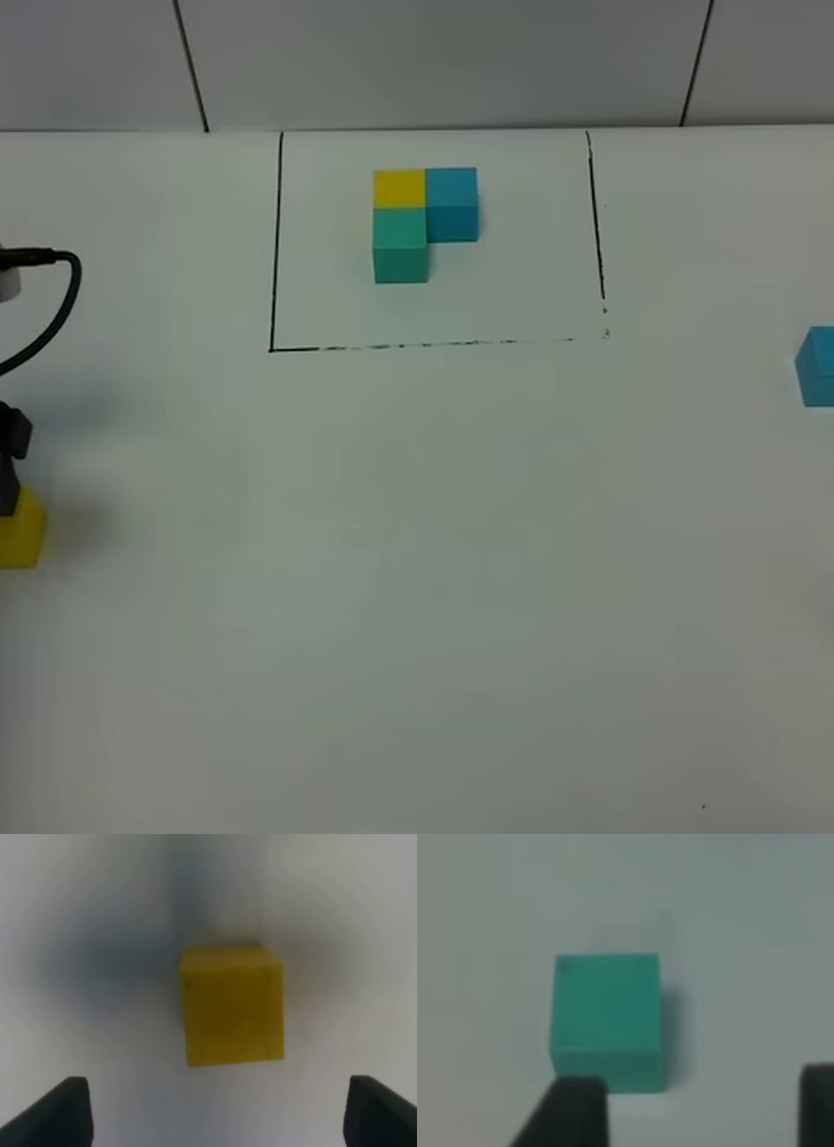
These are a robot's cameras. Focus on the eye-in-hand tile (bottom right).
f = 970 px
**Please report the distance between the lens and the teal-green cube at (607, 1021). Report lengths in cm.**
35cm.

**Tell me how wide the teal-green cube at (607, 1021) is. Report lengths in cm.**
4cm.

